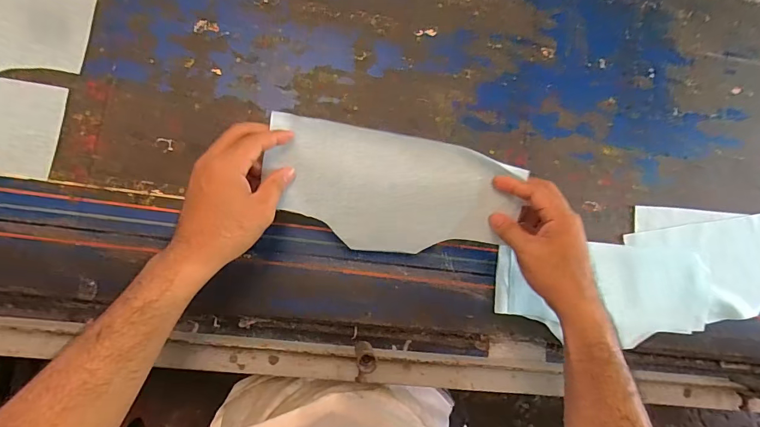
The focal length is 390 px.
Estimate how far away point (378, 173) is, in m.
0.423
